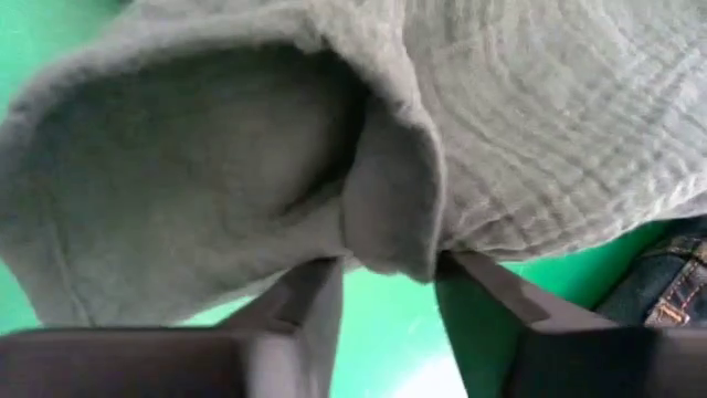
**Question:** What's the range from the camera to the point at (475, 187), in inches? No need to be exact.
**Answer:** 4in

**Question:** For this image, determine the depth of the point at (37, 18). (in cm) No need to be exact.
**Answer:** 9cm

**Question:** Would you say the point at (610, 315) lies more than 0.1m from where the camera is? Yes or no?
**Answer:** Yes

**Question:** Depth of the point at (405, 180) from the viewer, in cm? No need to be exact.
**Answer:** 8cm

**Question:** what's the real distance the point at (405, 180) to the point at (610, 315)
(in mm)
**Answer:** 177mm

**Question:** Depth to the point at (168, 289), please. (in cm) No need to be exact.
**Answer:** 9cm

